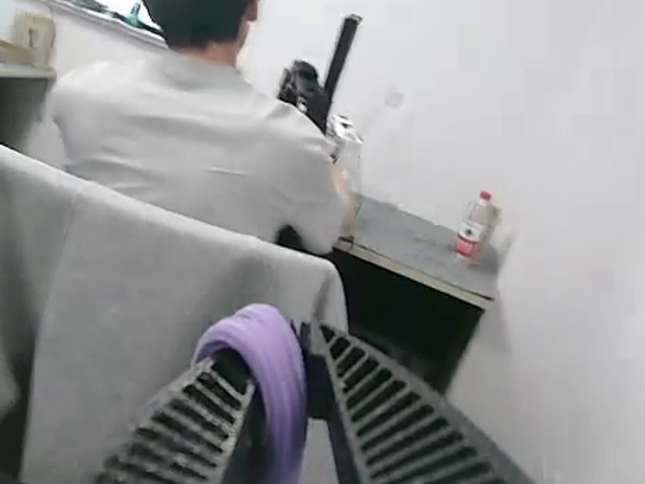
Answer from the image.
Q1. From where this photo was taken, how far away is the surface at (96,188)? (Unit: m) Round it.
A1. Somewhere near 0.62 meters.

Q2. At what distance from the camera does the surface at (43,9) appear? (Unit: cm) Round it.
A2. The surface at (43,9) sits about 258 centimeters away.

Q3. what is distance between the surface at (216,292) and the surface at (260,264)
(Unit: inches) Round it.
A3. 2 inches or so.

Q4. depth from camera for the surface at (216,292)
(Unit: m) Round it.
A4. 0.63 meters or so.

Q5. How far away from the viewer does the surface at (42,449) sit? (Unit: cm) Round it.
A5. The camera is 65 centimeters from the surface at (42,449).

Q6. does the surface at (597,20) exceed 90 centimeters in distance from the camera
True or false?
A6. True.

